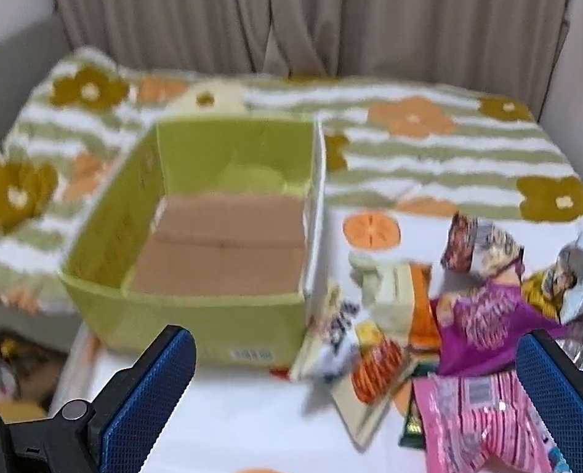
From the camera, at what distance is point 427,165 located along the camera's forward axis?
95.2 centimetres

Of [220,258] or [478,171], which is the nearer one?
[220,258]

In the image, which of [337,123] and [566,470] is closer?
[566,470]

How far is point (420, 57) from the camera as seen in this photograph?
1341mm

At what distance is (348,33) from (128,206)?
1229mm

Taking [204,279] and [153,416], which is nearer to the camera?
[153,416]

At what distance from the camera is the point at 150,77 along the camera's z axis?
1.34 m

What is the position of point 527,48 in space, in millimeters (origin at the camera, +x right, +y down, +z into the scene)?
(932, -777, 1190)

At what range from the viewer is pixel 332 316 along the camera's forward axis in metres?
0.33

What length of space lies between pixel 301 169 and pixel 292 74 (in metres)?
1.06

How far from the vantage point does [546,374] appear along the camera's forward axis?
0.08 metres

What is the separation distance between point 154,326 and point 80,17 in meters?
1.65

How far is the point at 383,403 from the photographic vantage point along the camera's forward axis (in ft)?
1.04

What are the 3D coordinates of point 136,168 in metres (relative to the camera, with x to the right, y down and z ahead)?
(-0.211, -0.088, 0.477)

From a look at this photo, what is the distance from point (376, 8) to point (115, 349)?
1.37 metres

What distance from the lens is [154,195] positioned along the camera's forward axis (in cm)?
52.9

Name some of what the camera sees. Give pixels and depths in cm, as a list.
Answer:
- low bench (247, 437): 32.6 cm
- green cardboard box (210, 240): 51.0 cm

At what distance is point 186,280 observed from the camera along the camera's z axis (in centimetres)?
46.5
